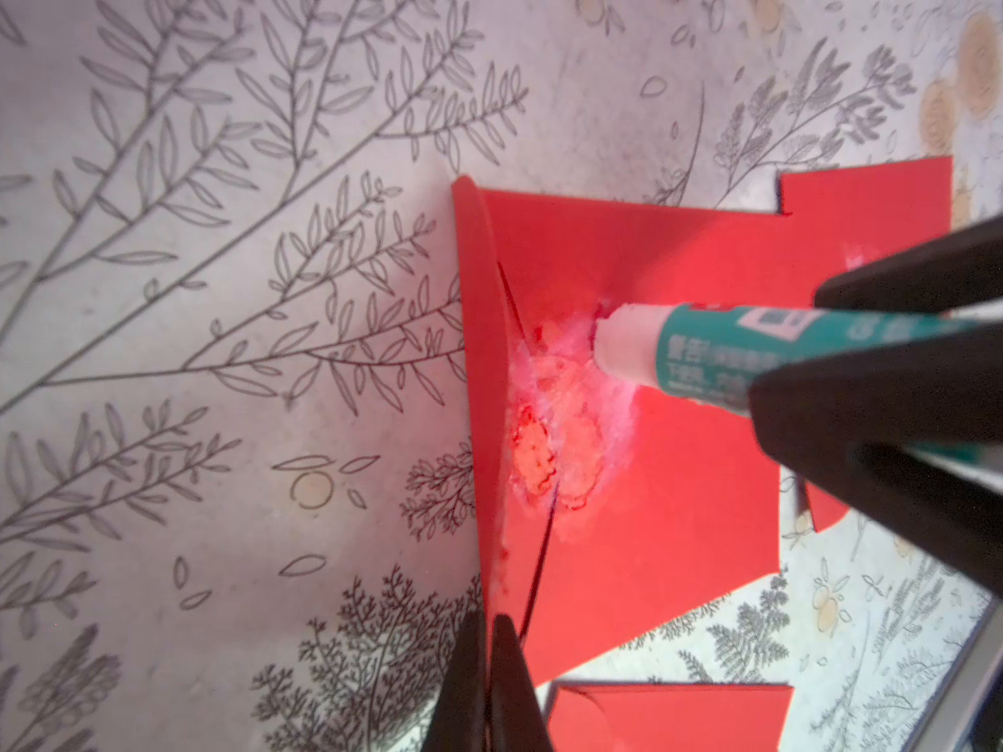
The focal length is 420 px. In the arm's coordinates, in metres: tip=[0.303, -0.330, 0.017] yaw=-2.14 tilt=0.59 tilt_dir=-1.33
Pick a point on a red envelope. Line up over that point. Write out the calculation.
Red envelope: at (666, 510)
Going straight down, the gripper lands at: (496, 624)
Offset right in the image ≈ 0.048 m
Offset up in the image ≈ 0.019 m
Image right, in the arm's axes = (cos(yaw), sin(yaw)) = (cos(-2.14), sin(-2.14)) = (-0.539, -0.842)
Image up, in the arm's axes = (-sin(yaw), cos(yaw)) = (0.842, -0.539)
Move = offset right × image right + offset up × image up = 0.048 × (-0.539, -0.842) + 0.019 × (0.842, -0.539) = (-0.010, -0.051) m
Goal = tip + move = (0.303, -0.330) + (-0.010, -0.051) = (0.293, -0.381) m
Distance to move = √((-0.010)² + (-0.051)²) = 0.052 m
Lined up before the move (within 0.02 m)? 0.052 ≥ 0.02, so no
